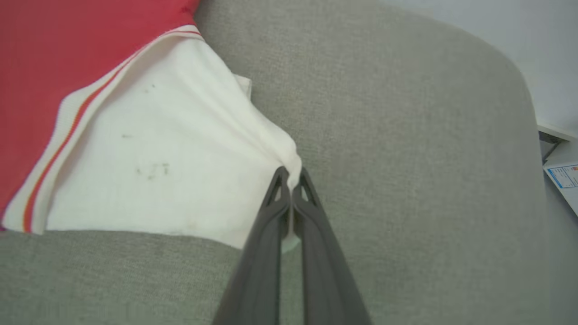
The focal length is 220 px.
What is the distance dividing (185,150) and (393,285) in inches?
7.24

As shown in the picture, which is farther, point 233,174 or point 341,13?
point 341,13

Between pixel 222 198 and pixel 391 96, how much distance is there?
181mm

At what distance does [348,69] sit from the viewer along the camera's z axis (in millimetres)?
212

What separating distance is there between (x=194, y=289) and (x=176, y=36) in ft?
0.595

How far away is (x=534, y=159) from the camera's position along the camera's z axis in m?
0.232

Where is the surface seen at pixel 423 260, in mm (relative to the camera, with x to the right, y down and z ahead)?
(110, 81, 176)

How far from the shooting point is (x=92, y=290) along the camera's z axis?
0.435ft

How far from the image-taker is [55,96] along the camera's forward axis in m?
0.147

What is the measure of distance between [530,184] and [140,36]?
394mm

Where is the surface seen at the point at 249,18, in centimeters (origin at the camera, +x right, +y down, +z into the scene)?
(-3.6, -13.6, 20.8)

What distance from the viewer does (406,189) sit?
0.616 ft

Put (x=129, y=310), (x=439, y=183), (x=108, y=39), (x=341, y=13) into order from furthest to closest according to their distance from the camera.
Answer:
1. (x=341, y=13)
2. (x=439, y=183)
3. (x=108, y=39)
4. (x=129, y=310)

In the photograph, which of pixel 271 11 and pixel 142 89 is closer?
pixel 142 89

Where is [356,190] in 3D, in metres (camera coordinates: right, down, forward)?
(0.056, 0.024, 0.180)

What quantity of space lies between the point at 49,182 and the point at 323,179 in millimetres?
185

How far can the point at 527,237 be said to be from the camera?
198 mm

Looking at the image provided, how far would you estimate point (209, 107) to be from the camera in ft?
0.499

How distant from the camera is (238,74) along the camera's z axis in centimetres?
18.6

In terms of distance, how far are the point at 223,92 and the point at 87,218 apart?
0.123 meters

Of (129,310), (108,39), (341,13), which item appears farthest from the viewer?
(341,13)

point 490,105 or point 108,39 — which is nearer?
point 108,39

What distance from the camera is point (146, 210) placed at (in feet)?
0.480
